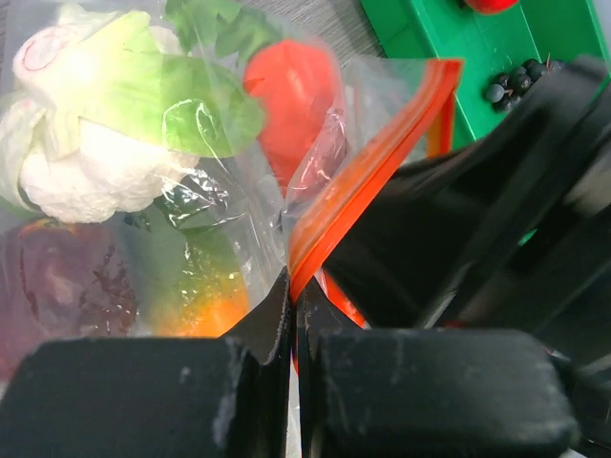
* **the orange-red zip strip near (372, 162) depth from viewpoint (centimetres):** 12.6
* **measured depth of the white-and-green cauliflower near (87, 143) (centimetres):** 18.8
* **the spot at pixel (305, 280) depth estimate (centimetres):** 12.1
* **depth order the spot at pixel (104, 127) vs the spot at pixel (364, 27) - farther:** spot at pixel (364, 27)
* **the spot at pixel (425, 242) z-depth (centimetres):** 11.9
